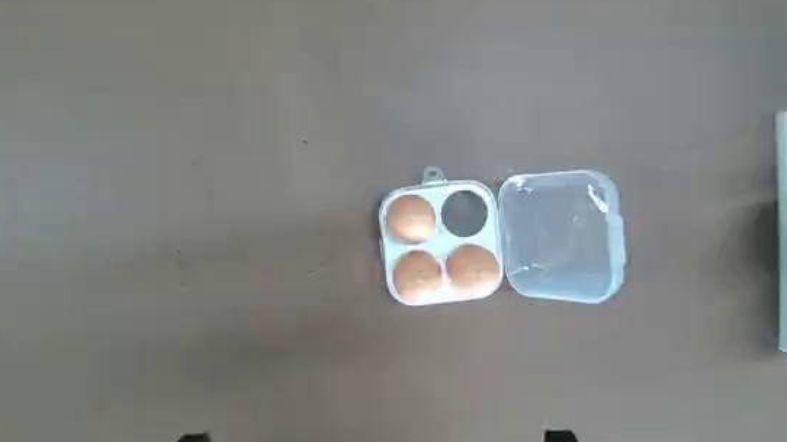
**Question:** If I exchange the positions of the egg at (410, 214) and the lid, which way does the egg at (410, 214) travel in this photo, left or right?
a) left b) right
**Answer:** b

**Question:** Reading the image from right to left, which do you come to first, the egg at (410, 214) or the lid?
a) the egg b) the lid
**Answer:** b

